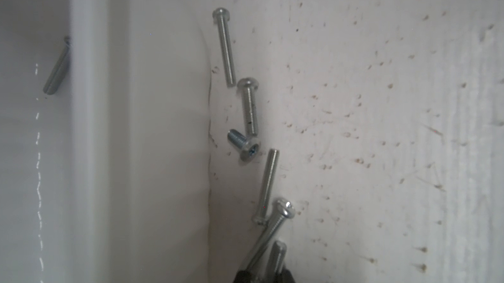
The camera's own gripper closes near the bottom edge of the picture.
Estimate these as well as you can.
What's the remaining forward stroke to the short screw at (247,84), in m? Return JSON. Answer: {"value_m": 0.041}
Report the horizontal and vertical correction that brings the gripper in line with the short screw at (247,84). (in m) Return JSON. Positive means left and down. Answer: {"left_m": 0.008, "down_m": -0.071}
